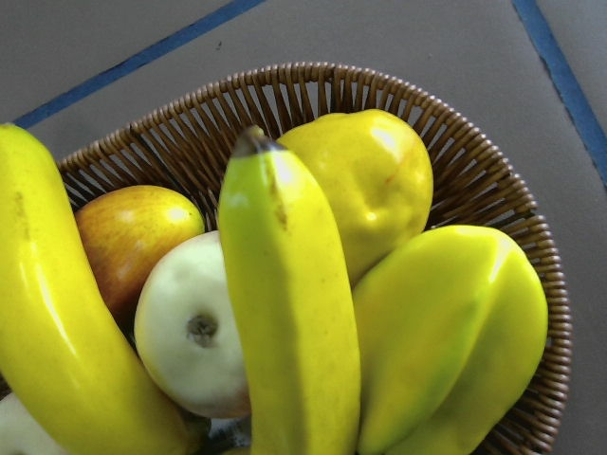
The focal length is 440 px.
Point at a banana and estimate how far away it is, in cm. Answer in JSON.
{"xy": [283, 253], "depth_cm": 12.5}
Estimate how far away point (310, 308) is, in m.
0.130
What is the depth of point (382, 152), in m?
0.157
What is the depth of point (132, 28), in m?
0.282
